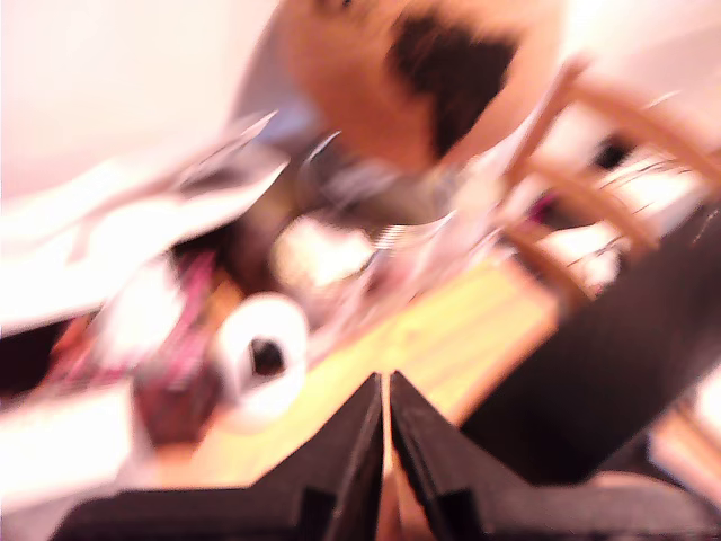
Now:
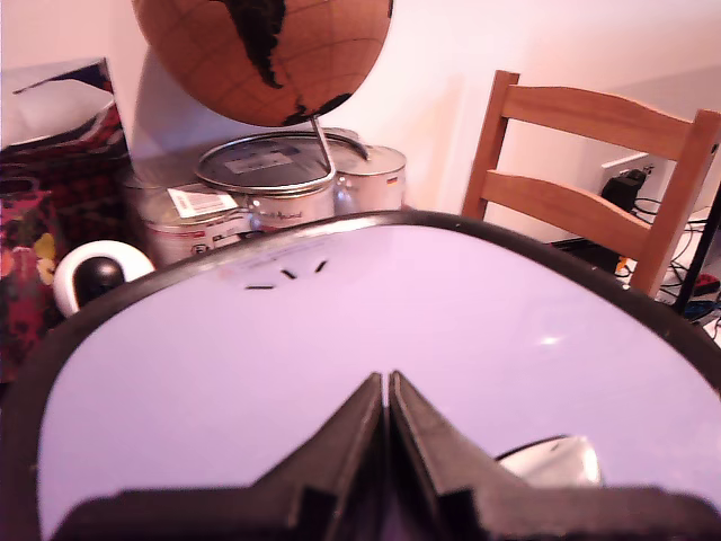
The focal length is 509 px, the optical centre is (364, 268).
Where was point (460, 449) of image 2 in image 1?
on the gripper
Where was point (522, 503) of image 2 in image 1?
on the gripper
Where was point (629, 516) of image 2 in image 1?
on the gripper
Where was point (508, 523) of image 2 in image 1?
on the gripper
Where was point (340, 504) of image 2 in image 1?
on the gripper
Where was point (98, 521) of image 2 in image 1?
on the gripper
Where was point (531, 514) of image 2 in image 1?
on the gripper
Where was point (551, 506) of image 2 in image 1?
on the gripper
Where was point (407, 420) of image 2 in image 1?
on the gripper
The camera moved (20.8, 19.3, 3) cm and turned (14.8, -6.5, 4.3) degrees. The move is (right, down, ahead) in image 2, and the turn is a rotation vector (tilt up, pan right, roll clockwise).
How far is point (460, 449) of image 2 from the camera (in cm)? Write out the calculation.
Same point in image 1: it moves with the camera, so can't triangulate
Depth by eye ≈ 9.0 cm
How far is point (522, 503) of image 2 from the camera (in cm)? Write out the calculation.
Same point in image 1: it moves with the camera, so can't triangulate
Depth by eye ≈ 5.5 cm
